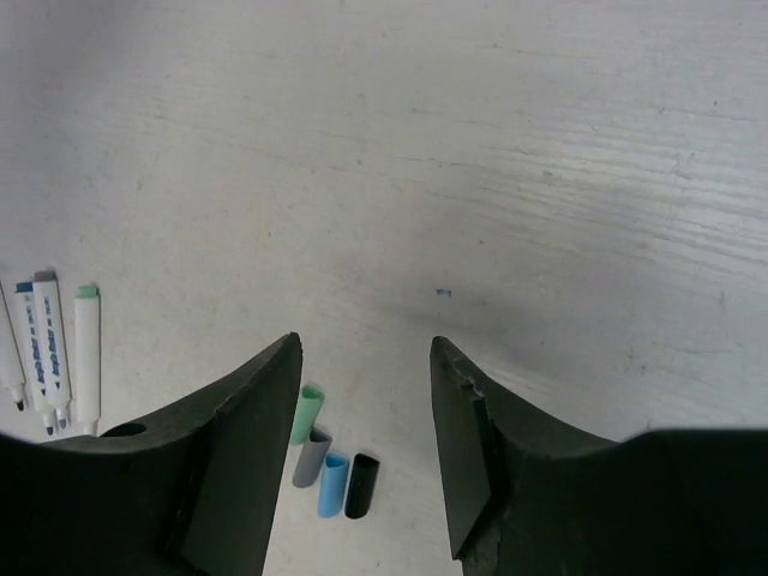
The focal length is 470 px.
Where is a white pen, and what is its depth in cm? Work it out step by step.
Pixel: (43, 287)
Edge pixels: (43, 271), (62, 427)
Apparent size = sqrt((62 - 43)^2 + (427 - 271)^2) = 157 px
Real size ≈ 11.2 cm
Depth = focal length * real size / apparent size = 470 * 11.2 / 157 = 33.5 cm
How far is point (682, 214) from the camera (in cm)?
16.8
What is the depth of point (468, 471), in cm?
8.6
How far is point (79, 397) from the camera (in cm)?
31.2
